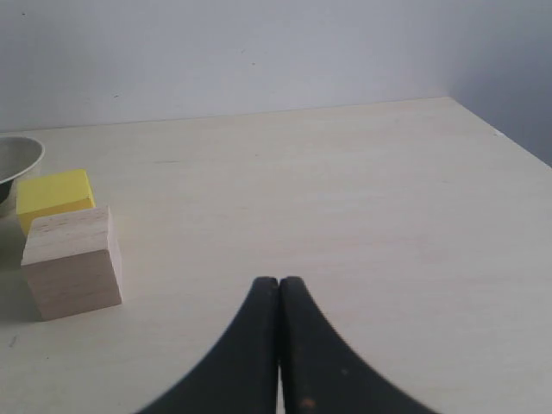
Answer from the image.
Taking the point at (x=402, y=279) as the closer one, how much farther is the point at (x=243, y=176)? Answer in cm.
The gap is 15.1 cm.
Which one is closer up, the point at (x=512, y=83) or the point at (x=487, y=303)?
The point at (x=487, y=303) is the nearer one.
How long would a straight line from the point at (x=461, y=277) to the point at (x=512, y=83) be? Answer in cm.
Roughly 49.3 cm.
